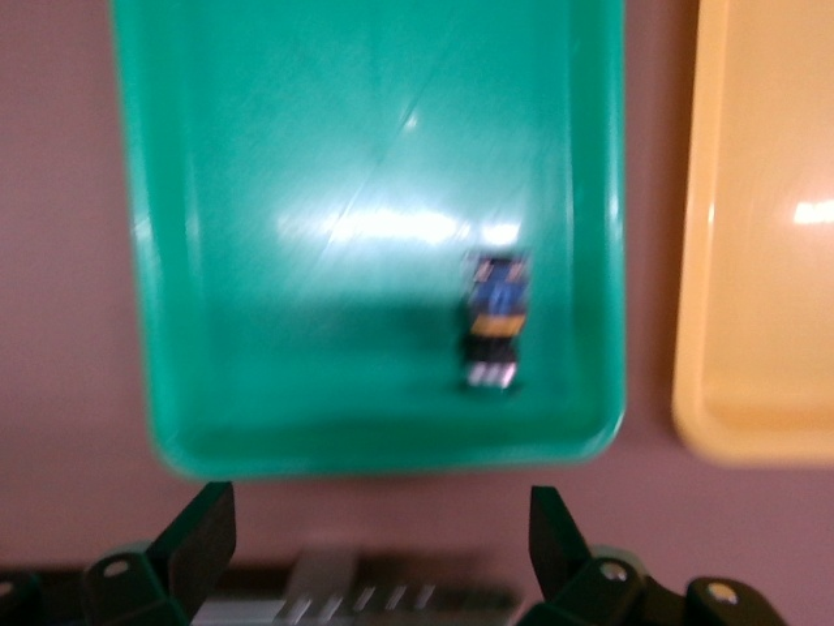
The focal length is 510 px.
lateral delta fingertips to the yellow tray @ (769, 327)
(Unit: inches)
right: 8.5 in
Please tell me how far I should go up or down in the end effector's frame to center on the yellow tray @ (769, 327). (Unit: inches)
up: 1.5 in
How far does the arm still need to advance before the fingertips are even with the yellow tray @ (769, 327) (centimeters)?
13.1 cm
